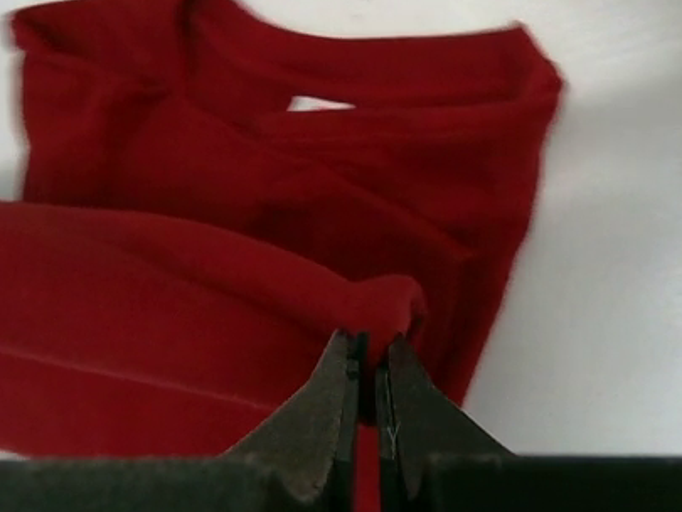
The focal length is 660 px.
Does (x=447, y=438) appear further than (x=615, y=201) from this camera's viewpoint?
No

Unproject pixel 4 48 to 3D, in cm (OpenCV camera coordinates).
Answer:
(-17.4, -10.8, 34.7)

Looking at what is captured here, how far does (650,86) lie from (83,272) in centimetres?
19.1

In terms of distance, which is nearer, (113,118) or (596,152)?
(596,152)

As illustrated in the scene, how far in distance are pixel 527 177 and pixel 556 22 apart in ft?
0.186

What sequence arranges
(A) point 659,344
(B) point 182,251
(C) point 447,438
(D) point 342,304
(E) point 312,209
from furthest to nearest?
(E) point 312,209 > (A) point 659,344 > (B) point 182,251 > (D) point 342,304 > (C) point 447,438

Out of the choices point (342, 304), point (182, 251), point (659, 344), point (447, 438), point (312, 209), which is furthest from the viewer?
point (312, 209)

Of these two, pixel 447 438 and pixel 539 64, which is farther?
pixel 539 64

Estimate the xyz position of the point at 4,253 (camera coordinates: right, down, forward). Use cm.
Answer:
(-9.3, -0.1, 18.7)

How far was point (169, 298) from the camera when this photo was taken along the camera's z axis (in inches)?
6.80

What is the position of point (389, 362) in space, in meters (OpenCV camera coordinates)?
(0.009, 0.019, 0.120)

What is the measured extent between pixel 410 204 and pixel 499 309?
0.169ft

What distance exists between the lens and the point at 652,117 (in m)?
0.222

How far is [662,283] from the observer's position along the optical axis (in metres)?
0.225

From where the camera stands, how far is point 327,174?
0.259 metres

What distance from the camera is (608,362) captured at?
0.234 m

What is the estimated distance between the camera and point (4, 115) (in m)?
0.350

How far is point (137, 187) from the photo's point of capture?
29.0cm

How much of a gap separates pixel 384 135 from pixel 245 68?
0.073 meters

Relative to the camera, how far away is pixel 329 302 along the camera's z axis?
14.8 centimetres

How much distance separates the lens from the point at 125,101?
0.956 ft

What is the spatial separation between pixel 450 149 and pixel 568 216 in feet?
0.162

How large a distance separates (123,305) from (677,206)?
0.181 meters
